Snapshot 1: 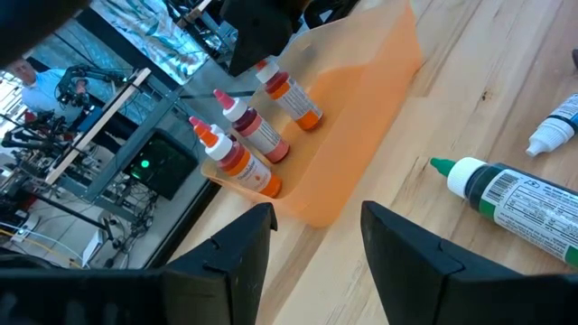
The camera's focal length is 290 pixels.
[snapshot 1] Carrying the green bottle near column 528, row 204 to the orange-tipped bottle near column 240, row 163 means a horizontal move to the left in the frame.
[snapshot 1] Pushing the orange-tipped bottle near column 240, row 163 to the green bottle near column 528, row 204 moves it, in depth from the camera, closer
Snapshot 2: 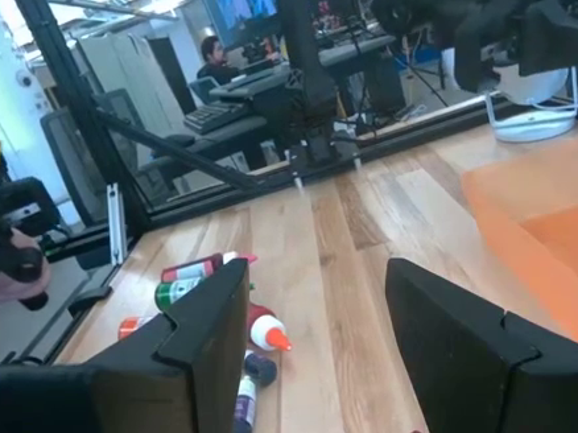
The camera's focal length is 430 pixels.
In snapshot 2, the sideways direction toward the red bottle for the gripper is left.
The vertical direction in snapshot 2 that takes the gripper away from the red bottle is up.
